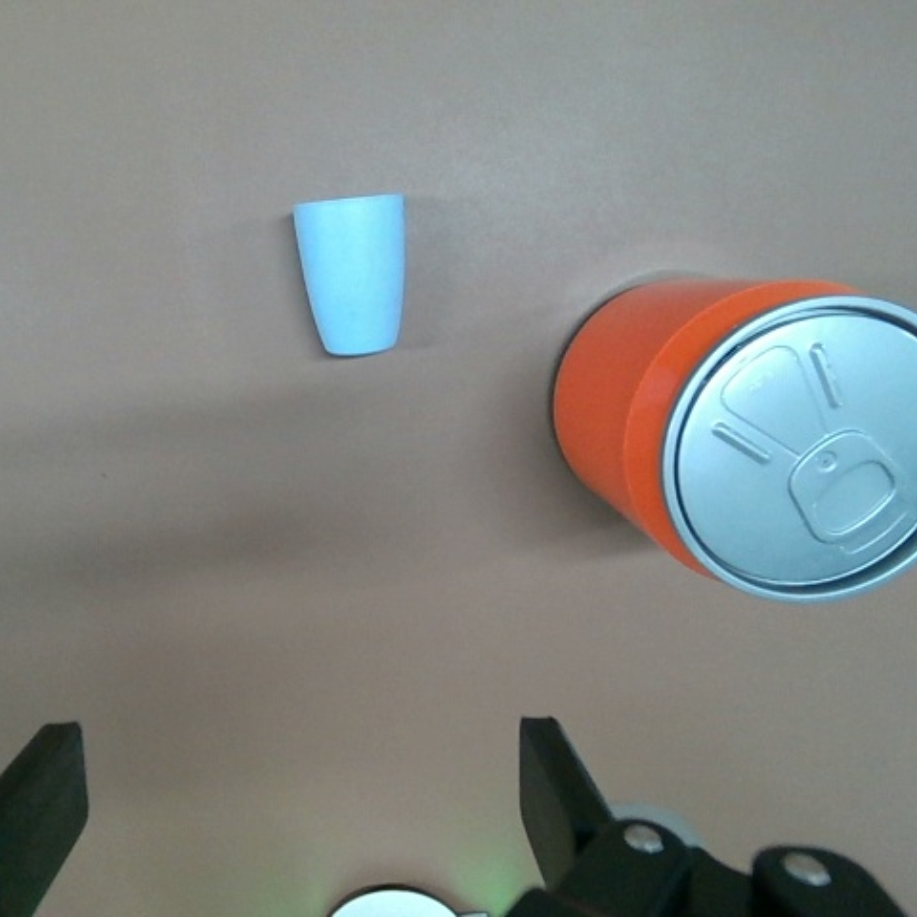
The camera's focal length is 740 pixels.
Q1. In an image editor, if I drag the can located at (765, 421) horizontally until it overlaps the gripper, which direction, right or left, do I drag?
A1. Left

Q2. Of the two sideways gaps around the can located at (765, 421), is the gap to the left border the smaller one?
A2. No

